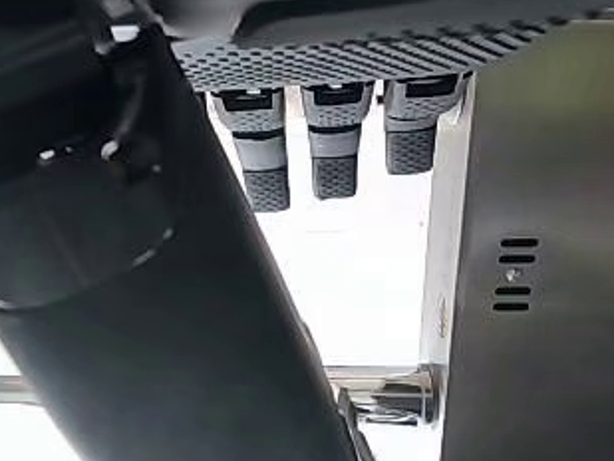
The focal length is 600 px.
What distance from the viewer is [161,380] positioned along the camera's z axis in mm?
62

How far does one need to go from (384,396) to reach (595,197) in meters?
0.199

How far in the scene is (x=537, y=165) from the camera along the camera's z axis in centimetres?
30.1

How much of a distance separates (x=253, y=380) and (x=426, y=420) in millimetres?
360

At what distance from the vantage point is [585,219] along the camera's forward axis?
0.309 meters

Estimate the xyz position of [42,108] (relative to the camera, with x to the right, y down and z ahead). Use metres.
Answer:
(-0.024, -0.011, 0.052)

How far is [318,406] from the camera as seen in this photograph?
0.070 metres

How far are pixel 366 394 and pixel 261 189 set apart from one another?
0.290 meters

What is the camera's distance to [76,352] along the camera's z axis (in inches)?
2.32

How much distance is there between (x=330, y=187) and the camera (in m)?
0.199

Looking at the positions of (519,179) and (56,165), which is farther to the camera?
(519,179)

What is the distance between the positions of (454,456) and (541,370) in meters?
0.072

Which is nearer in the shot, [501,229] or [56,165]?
[56,165]

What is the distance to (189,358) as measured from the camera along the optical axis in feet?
0.201

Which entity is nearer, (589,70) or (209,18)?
(209,18)

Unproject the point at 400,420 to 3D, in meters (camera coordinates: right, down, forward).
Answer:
(0.065, 0.133, 0.423)

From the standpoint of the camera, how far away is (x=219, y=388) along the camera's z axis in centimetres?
6.3

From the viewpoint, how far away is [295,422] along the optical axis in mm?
68

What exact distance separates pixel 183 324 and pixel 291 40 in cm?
3.1

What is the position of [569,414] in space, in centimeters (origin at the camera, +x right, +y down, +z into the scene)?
(14.4, 10.2, 34.3)

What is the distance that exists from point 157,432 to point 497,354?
29.9 cm
